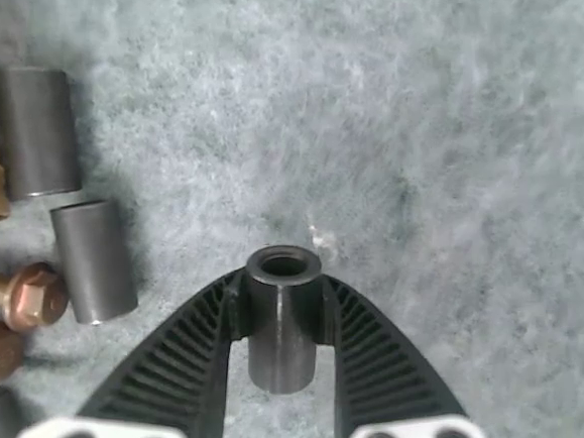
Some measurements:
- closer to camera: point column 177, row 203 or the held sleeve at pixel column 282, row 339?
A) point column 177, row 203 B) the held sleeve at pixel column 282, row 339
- B) the held sleeve at pixel column 282, row 339
